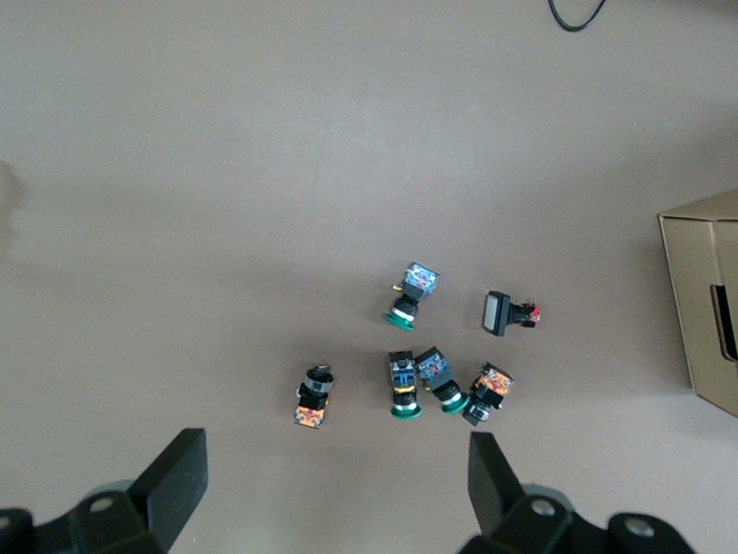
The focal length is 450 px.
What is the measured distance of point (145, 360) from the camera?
572mm

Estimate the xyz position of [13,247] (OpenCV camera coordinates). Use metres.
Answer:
(-0.445, -0.039, 0.548)

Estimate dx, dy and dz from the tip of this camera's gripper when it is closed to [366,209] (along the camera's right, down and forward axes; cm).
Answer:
(0.4, -14.4, 38.0)

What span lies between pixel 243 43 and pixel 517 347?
49.6 cm

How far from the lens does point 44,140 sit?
527 millimetres

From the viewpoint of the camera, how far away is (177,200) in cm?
54.0

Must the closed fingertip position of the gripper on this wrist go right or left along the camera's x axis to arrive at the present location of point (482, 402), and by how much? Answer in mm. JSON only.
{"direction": "right", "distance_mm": 149}

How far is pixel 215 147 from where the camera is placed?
530 millimetres

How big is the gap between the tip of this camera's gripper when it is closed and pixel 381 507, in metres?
0.512

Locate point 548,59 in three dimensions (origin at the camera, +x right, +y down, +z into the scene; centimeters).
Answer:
(20.6, -25.6, 51.7)

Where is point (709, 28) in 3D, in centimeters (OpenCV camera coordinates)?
(39.0, -28.9, 51.2)

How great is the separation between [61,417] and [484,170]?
63.2 centimetres

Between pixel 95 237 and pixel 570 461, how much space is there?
2.232 ft

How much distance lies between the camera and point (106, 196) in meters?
0.539

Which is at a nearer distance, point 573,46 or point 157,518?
point 157,518

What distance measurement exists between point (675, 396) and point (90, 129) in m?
0.810

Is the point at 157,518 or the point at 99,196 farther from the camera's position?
the point at 99,196

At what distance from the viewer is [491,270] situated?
1.825ft

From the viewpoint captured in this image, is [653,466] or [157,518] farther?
[653,466]

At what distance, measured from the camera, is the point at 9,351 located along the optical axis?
569 mm

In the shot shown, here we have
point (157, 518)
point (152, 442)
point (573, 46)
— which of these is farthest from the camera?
point (152, 442)

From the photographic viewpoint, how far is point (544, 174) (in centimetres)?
53.8

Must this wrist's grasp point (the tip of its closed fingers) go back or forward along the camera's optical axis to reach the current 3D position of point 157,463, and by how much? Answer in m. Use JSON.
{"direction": "back", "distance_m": 0.038}

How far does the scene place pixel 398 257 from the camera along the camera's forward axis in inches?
21.77

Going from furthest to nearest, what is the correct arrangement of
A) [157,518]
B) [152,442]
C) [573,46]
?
[152,442] > [573,46] > [157,518]

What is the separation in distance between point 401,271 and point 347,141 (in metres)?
0.170

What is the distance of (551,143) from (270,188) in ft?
1.123
